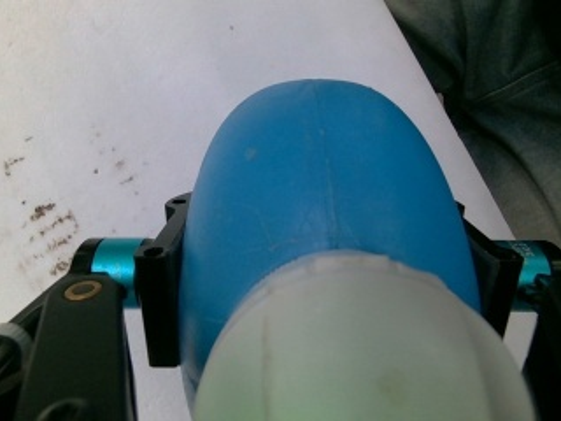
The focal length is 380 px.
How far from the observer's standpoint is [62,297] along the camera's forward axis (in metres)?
0.079

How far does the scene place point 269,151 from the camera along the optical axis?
9.2 cm

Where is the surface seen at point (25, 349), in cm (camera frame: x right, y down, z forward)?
(-5.2, 2.9, 7.7)

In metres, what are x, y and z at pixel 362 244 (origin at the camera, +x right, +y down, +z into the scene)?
(0.017, 0.007, 0.080)

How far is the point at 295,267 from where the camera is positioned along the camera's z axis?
73 millimetres

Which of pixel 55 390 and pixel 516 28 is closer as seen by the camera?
pixel 55 390

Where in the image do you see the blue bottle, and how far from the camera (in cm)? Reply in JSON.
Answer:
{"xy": [318, 176], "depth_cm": 8.7}

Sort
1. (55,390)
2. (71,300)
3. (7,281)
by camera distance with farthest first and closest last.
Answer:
1. (7,281)
2. (71,300)
3. (55,390)

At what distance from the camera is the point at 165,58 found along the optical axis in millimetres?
225

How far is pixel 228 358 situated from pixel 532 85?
0.362m

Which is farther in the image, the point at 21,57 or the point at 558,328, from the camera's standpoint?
the point at 21,57

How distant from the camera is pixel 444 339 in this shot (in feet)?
0.202

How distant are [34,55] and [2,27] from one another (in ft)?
0.082

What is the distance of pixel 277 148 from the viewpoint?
0.302 feet

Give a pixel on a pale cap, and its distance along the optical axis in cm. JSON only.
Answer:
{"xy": [362, 349], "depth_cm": 5.9}

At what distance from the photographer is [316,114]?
3.81 inches

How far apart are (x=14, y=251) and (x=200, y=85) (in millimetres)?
148

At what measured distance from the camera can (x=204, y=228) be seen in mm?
90

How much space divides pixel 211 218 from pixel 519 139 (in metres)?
0.334
